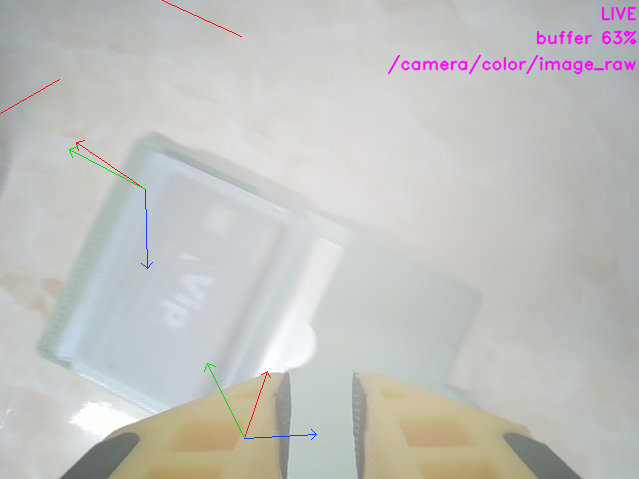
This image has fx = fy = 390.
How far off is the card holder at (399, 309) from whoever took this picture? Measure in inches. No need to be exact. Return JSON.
{"result_in": 6}
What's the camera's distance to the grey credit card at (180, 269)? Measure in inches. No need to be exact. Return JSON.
{"result_in": 6}
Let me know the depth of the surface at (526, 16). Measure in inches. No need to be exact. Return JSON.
{"result_in": 7}
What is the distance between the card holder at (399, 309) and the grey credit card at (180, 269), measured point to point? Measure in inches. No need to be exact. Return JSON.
{"result_in": 4}
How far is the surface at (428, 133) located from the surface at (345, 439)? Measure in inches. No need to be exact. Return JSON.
{"result_in": 5}
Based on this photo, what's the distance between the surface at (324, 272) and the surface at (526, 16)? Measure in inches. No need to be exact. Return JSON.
{"result_in": 6}
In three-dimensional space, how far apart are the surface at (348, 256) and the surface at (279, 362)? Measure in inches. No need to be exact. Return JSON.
{"result_in": 2}
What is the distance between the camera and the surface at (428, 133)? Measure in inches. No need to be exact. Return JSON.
{"result_in": 7}
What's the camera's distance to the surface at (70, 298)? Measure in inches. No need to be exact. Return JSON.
{"result_in": 7}
